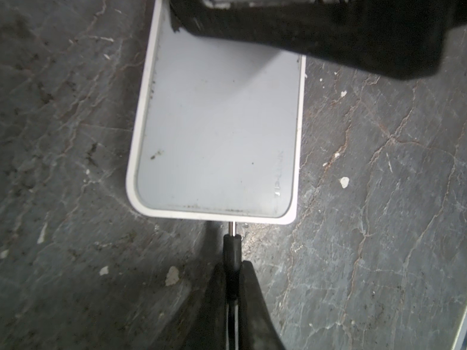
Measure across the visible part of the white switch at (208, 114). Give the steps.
True span ≈ 7.2 cm
Opposite edges: (138, 103), (301, 130)
Span in the image = sqrt((301 - 138)^2 + (130 - 103)^2) = 165 px
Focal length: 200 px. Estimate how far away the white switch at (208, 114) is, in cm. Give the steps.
Distance from the camera = focal length * true span / span in the image = 200 * 7.2 / 165 = 8.7 cm
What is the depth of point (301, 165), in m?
0.119
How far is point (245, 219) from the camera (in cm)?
8.3
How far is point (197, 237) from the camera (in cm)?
9.5
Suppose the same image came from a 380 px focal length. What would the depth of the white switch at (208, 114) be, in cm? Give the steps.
Distance from the camera = focal length * true span / span in the image = 380 * 7.2 / 165 = 16.6 cm
